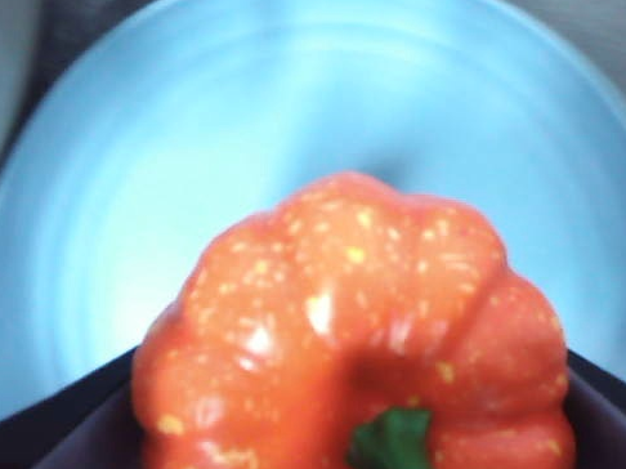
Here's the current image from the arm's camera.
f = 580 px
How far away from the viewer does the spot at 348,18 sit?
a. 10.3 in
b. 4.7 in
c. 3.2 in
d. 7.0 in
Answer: d
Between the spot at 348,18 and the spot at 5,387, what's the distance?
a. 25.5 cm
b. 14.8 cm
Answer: b
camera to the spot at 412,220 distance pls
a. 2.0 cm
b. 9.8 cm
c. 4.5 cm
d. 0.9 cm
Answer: b
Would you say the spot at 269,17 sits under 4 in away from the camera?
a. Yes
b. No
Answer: b
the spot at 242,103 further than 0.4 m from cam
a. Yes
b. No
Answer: b
